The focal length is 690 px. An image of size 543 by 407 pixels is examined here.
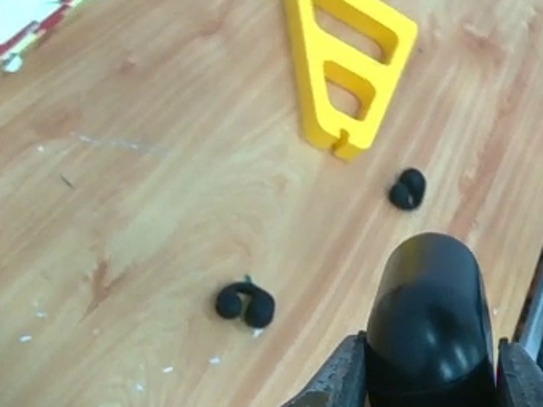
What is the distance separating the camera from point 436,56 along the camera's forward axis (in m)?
0.49

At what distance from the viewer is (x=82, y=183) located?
1.069 ft

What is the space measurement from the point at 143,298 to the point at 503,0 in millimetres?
422

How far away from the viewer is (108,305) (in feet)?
1.00

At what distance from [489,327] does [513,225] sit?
0.34m

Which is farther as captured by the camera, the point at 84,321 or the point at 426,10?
the point at 426,10

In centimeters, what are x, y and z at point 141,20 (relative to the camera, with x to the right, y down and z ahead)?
(-6.1, -9.1, 38.1)

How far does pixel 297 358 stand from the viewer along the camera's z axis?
33.5 cm

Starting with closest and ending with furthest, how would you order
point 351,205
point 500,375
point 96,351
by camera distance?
point 500,375
point 96,351
point 351,205

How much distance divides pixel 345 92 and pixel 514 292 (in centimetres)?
16.8

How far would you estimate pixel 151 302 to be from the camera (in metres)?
0.32

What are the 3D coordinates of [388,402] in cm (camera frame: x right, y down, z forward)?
(2.1, 3.7, 12.4)

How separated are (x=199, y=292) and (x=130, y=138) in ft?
0.26

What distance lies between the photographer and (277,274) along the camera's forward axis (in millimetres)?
351

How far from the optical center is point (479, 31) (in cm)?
54.1

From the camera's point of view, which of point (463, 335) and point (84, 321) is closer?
point (463, 335)

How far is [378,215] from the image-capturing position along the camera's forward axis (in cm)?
40.1

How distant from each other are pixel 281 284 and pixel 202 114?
95 mm

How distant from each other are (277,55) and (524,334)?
0.23m

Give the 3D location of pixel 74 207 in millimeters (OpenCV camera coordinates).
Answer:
(-80, 3, 319)

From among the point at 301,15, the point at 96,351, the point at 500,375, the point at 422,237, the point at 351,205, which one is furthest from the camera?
the point at 301,15

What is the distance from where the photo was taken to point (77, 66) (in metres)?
0.35

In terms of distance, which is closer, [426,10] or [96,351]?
[96,351]
